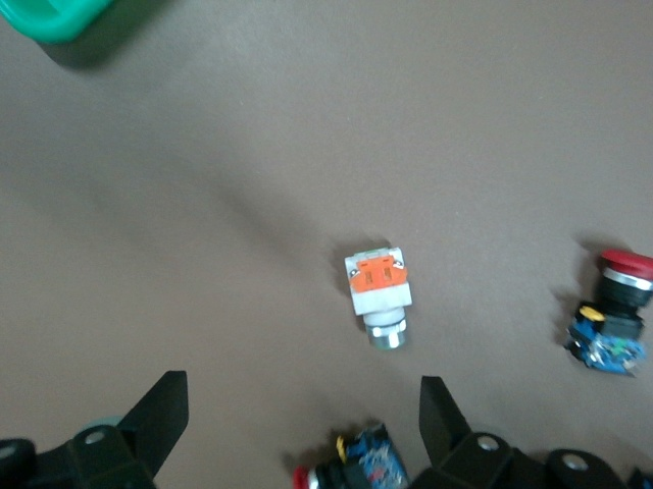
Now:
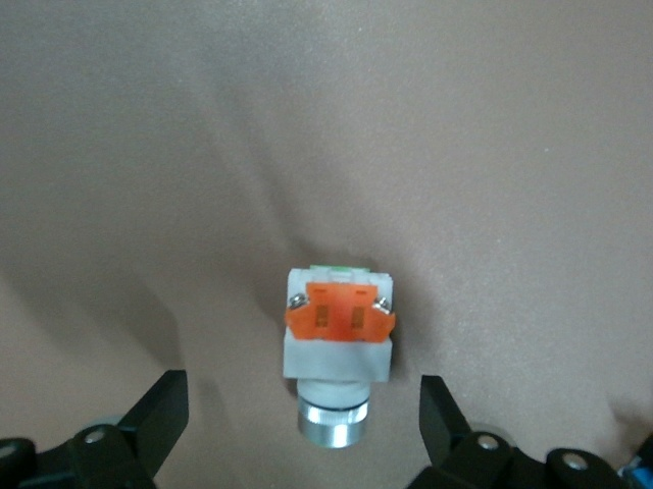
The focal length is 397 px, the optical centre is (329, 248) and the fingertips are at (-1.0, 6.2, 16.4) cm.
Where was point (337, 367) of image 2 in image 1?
[383, 302]
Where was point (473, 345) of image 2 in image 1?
[459, 276]
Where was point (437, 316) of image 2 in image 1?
[433, 264]
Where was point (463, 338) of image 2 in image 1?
[452, 273]
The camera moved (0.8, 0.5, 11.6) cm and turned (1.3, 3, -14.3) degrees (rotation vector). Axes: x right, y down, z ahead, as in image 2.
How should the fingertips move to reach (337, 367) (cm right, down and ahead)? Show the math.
In image 1: (383, 302)
Lens distortion: small
With the camera's turn undone = (383, 302) rotated by (-1.3, -3, 14.3) degrees = (346, 320)
Shift in y = 320 - 367 = -47 px
Pixels from centre = 320 - 248 = 72 px
Depth = (focal length * move down - pixels from centre * move ahead) / shift = (397 * 0.5 - 72 * 11.6) / (-47) = (198.5 - 835.2) / (-47) = -636.7 / (-47) = 13.5 cm
Right of the camera = (x - centre x) * depth / focal length = (337 - 329) * 13.5 / 397 = 0.3 cm
Down from the camera = (y - centre y) * depth / focal length = (367 - 248) * 13.5 / 397 = 4.0 cm
From the fingertips = (right, down, depth) - fingertips = (0.3, 4.0, 13.5) - (-1.0, 6.2, 16.4) = (1.3, -2.2, -2.9) cm
Between the fingers? no
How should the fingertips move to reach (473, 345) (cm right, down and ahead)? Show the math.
In image 1: (459, 276)
Lens distortion: small
With the camera's turn undone = (459, 276) rotated by (-1.3, -3, 14.3) degrees = (425, 313)
Shift in x = 425 - 473 = -48 px
Pixels from centre = 425 - 329 = 96 px
Depth = (focal length * move right - pixels from centre * move ahead) / shift = (397 * 0.8 - 96 * 11.6) / (-48) = (317.6 - 1113.6) / (-48) = -796 / (-48) = 16.6 cm
Right of the camera = (x - centre x) * depth / focal length = (473 - 329) * 16.6 / 397 = 6.0 cm
Down from the camera = (y - centre y) * depth / focal length = (345 - 248) * 16.6 / 397 = 4.1 cm
From the fingertips = (right, down, depth) - fingertips = (6.0, 4.1, 16.6) - (-1.0, 6.2, 16.4) = (7.0, -2.1, 0.2) cm
Between the fingers? no
